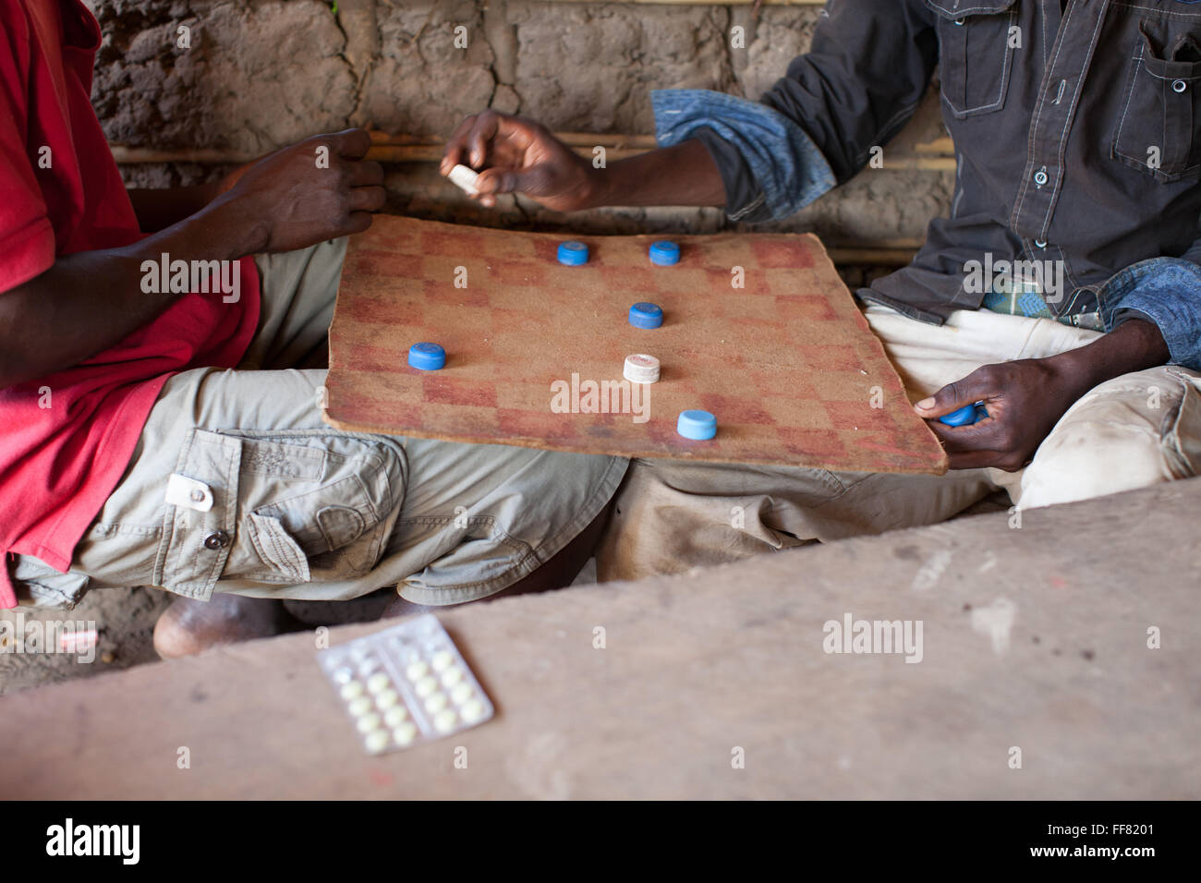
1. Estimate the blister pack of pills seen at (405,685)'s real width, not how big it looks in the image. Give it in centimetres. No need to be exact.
8 cm.
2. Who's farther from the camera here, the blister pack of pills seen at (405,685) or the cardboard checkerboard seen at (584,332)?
The cardboard checkerboard.
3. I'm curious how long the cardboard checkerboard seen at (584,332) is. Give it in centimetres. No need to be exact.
44 cm.
